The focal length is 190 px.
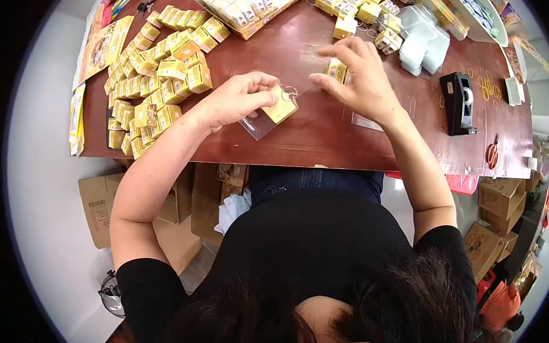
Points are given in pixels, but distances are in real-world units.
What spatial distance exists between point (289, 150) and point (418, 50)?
1.189 ft

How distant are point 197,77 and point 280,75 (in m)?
0.169

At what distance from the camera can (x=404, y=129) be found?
205mm

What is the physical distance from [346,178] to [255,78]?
0.269m

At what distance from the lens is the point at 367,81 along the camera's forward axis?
0.194 meters

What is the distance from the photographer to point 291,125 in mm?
354

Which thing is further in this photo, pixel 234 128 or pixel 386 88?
pixel 234 128

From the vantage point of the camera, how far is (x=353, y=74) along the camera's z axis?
199 millimetres

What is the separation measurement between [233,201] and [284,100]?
376mm

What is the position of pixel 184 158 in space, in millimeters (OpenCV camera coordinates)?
(-137, -19, 257)

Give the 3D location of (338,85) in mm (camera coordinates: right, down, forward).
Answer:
(83, -115, 219)

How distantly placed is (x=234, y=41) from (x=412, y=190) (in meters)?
0.476

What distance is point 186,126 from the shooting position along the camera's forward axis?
219 millimetres

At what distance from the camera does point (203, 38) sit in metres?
0.297

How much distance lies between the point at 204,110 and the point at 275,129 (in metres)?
0.169

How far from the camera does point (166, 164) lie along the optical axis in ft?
0.742

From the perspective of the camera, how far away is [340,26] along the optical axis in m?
0.261

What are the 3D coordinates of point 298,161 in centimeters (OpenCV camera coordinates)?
(4.7, -2.0, 36.2)

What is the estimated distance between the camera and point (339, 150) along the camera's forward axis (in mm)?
346
